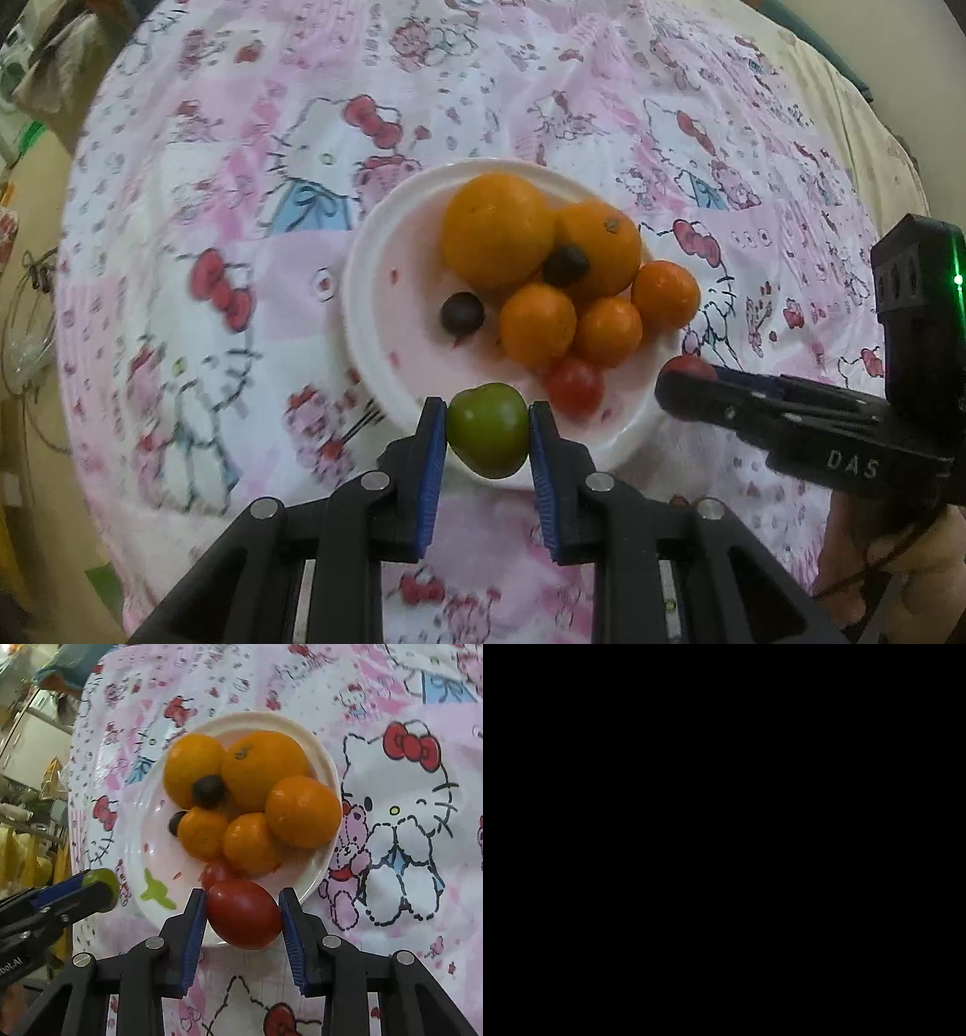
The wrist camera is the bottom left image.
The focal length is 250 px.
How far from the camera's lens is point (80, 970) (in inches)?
2.35

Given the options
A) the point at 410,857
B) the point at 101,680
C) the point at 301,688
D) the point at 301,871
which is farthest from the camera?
the point at 101,680

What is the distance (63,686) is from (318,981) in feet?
1.902

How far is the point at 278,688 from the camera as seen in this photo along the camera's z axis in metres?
0.211

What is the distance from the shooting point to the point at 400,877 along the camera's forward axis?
121mm

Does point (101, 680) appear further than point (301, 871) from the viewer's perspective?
Yes

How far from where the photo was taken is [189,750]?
7.10 inches

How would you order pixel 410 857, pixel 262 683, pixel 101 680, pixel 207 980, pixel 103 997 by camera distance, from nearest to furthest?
pixel 103 997 → pixel 410 857 → pixel 207 980 → pixel 262 683 → pixel 101 680

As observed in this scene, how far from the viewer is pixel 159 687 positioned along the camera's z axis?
1.080ft

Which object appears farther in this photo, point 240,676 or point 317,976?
point 240,676

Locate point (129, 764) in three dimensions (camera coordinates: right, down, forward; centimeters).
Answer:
(-14.6, -9.7, 29.3)

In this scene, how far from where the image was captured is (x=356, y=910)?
129mm

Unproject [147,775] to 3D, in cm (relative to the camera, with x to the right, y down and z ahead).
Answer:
(-9.7, -6.7, 24.2)

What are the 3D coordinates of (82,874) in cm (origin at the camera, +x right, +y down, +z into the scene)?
(-11.9, 2.7, 16.1)

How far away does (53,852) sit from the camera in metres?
1.636

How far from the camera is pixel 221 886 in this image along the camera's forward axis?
115mm

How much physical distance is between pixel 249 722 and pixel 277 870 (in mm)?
129

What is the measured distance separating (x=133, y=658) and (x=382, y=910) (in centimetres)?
53.3

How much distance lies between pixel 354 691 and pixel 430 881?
155mm

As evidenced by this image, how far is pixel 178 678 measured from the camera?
1.031ft

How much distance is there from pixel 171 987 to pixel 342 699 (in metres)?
0.218

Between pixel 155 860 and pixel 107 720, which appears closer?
pixel 155 860

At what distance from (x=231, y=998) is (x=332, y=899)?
106mm
